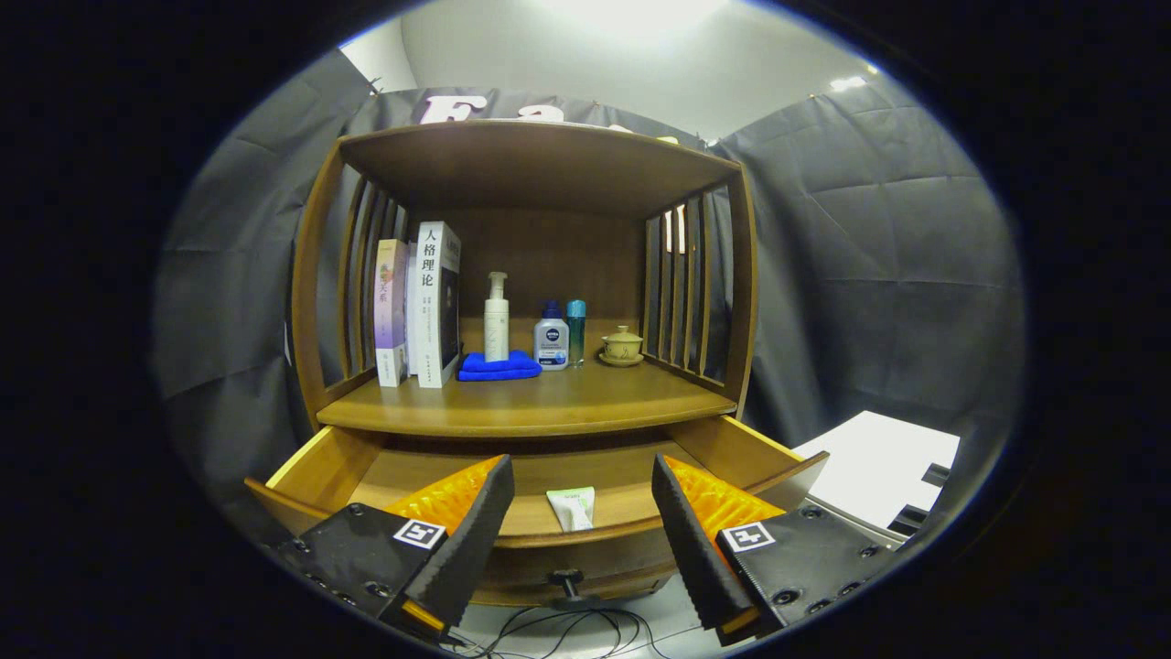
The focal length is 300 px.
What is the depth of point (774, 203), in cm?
100.6
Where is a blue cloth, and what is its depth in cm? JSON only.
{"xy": [518, 367], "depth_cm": 46.5}
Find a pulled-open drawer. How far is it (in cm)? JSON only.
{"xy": [355, 465], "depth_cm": 25.5}
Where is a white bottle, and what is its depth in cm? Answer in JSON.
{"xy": [494, 305], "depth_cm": 49.1}
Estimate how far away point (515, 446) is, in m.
0.43
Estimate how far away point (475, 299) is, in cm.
57.6
